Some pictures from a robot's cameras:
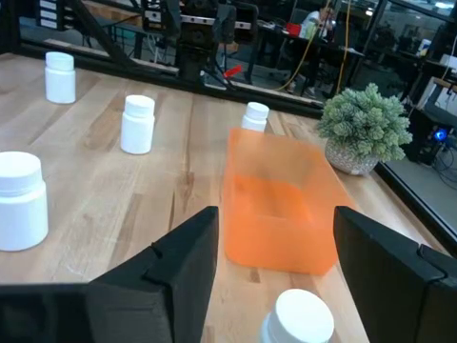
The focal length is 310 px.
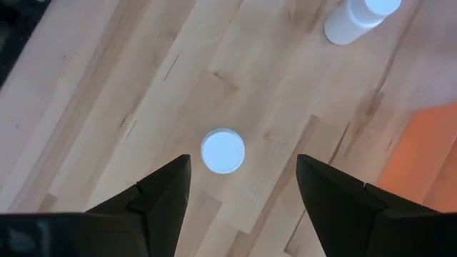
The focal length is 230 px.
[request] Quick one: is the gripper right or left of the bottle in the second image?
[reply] Left
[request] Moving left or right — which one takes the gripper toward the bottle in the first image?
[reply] Left
